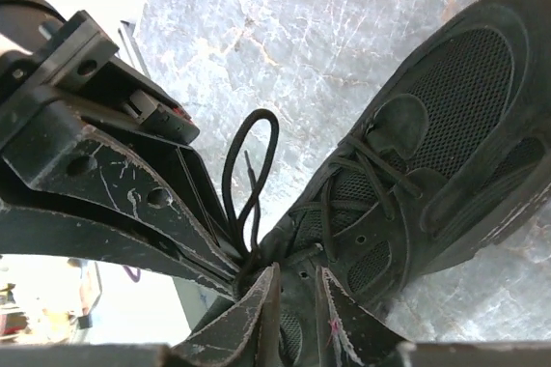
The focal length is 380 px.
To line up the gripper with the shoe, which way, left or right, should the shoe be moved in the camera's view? left
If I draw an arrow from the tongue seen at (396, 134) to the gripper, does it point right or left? left
